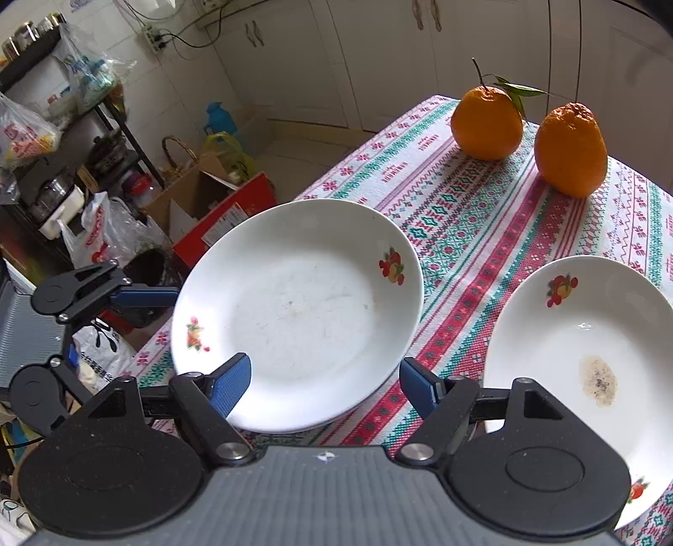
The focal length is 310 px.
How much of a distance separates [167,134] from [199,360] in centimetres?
161.9

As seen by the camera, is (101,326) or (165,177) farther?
(165,177)

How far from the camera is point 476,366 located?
0.599 feet

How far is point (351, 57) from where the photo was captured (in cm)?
93.3

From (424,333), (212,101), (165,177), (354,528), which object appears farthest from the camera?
(212,101)

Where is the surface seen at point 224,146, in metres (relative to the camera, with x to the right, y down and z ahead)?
(-0.399, -0.562, 1.104)

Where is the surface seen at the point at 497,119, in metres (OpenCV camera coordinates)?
(0.164, -0.161, 0.235)

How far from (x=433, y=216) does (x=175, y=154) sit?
60.84 inches

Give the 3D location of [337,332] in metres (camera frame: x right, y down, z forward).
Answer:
(0.008, 0.030, 0.215)

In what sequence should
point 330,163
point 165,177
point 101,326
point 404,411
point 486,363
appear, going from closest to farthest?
1. point 486,363
2. point 404,411
3. point 101,326
4. point 165,177
5. point 330,163

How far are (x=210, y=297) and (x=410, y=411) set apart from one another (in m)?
0.171

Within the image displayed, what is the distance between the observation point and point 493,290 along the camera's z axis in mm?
208

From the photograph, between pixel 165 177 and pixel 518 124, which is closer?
pixel 518 124

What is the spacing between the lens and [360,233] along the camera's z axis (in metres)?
0.234

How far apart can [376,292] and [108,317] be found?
3.101ft

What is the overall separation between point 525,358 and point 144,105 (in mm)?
1753

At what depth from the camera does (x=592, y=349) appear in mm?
159

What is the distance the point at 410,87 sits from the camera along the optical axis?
90.2 centimetres

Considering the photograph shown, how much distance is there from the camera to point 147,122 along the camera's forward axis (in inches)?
49.01

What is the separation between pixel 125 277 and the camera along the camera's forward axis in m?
0.217

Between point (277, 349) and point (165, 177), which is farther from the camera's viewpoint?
point (165, 177)

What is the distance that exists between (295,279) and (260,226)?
0.185 feet

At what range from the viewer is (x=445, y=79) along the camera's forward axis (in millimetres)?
788
